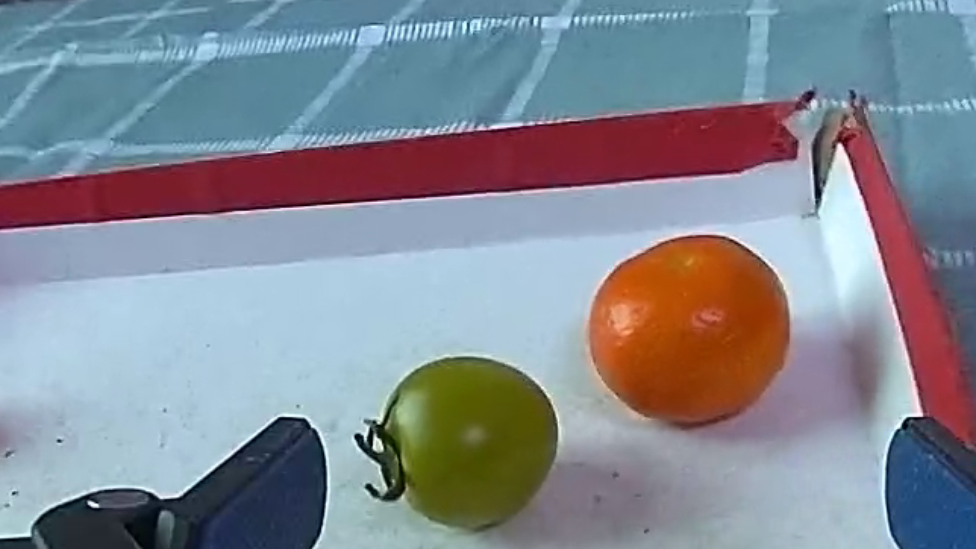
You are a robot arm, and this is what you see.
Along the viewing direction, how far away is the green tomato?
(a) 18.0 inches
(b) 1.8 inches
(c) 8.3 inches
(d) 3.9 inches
(c)
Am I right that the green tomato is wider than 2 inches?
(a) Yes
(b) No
(b)
